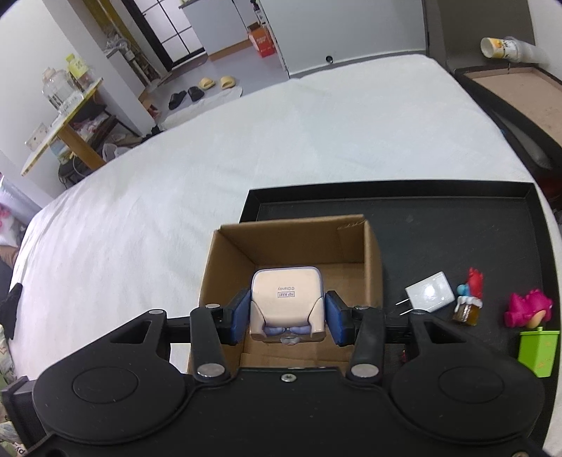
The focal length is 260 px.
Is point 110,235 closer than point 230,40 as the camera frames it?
Yes

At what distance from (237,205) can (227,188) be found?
0.049 m

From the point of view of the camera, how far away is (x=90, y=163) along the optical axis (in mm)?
910

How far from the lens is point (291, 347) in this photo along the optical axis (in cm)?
26.2

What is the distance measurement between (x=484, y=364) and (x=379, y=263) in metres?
0.194

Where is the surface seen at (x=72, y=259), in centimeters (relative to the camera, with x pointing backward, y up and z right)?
(-52.6, -6.9, -58.3)

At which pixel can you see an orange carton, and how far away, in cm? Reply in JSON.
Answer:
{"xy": [262, 42], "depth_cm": 169.1}

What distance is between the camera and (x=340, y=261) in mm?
281

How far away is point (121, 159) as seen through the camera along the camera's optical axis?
2.236ft

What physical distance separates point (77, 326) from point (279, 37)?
1.591m

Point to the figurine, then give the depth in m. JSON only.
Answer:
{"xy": [286, 302], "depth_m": 0.121}

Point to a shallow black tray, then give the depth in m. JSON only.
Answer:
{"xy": [492, 225], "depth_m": 0.251}

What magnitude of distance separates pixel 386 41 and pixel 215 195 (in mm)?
1473

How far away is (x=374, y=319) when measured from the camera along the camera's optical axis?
3.36 inches

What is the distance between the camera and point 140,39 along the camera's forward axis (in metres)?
2.093

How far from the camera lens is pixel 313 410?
0.044 meters

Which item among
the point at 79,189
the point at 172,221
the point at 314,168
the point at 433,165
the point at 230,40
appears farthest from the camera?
the point at 230,40

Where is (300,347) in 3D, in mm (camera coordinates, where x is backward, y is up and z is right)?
(-260, -121, 13)

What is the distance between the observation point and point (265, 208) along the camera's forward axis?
37.4cm

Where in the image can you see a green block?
(537, 352)

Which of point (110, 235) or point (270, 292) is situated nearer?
point (270, 292)
